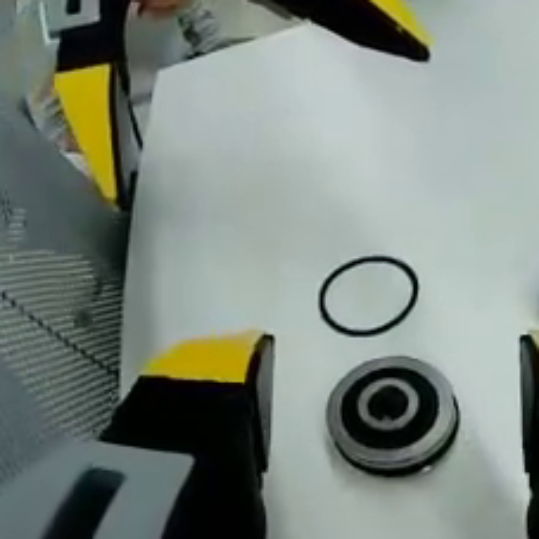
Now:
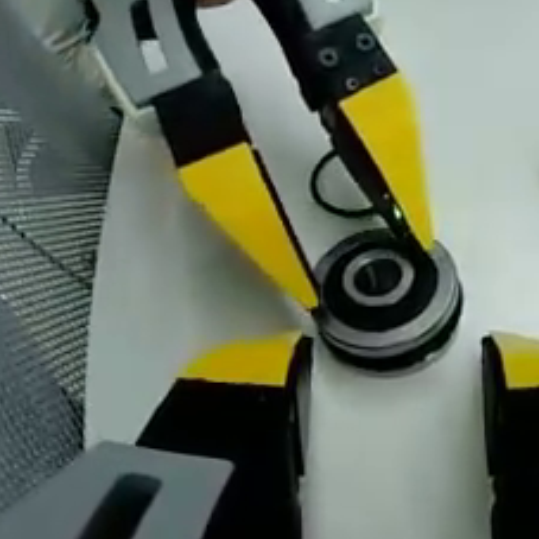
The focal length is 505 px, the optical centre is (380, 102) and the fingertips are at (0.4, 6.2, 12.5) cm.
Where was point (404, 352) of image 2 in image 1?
[409, 465]
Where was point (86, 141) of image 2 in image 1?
[100, 241]
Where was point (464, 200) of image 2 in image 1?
[456, 305]
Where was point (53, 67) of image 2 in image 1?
[59, 165]
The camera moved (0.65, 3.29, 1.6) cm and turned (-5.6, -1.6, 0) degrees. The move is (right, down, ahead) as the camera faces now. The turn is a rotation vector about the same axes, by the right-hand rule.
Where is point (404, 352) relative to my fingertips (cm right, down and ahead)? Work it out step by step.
Match in image 1: (409, 465)
Lens distortion: too large to triangulate
Depth ≈ 11.5 cm
Right of the camera ≈ 0.6 cm
Down from the camera ≈ 6.2 cm
From the fingertips = (right, down, depth) - fingertips = (0.6, 6.2, 11.5) - (0.4, 6.2, 12.5) = (0.2, 0.0, -1.0) cm
Between the fingers? yes
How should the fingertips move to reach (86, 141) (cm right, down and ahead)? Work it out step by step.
Match in image 1: (100, 241)
Lens distortion: too large to triangulate
Depth ≈ 24.2 cm
Right of the camera ≈ -16.1 cm
Down from the camera ≈ 2.1 cm
From the fingertips = (right, down, depth) - fingertips = (-16.1, 2.1, 24.2) - (0.4, 6.2, 12.5) = (-16.5, -4.1, 11.7) cm
Between the fingers? no
